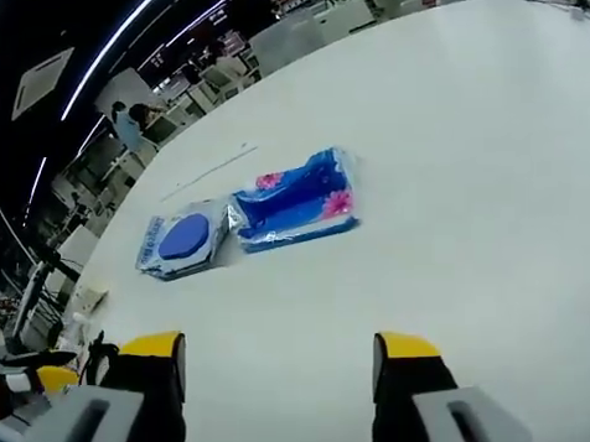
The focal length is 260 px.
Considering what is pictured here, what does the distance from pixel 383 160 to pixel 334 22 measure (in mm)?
3370

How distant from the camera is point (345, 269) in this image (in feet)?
0.64

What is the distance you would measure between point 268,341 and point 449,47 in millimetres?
542

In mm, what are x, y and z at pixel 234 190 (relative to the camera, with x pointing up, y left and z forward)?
(47, 90, 382)

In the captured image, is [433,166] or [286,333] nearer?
[286,333]

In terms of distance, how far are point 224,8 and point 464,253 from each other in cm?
362.3

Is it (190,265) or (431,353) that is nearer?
(431,353)

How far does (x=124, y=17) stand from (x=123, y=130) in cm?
190.4

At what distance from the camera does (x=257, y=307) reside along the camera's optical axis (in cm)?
21.4

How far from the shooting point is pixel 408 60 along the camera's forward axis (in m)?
0.38

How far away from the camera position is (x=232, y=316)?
0.724 ft

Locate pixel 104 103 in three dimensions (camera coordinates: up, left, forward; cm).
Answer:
(248.4, 390.8, 394.7)

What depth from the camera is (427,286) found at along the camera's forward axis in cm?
15.2

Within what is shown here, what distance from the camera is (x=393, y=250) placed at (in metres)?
0.18

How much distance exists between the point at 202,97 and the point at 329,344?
4.07 metres

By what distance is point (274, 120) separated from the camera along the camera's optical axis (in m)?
0.49

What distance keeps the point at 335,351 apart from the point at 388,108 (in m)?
0.30

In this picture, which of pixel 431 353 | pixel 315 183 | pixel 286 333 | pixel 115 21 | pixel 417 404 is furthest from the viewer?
pixel 115 21

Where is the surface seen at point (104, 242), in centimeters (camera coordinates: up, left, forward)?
(-7.2, 62.0, 68.7)

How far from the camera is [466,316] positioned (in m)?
0.12

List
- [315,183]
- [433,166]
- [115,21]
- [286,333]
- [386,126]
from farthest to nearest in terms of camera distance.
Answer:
[115,21], [386,126], [315,183], [433,166], [286,333]

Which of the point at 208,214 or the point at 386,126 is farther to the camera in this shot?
the point at 208,214

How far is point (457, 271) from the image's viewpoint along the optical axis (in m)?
0.14
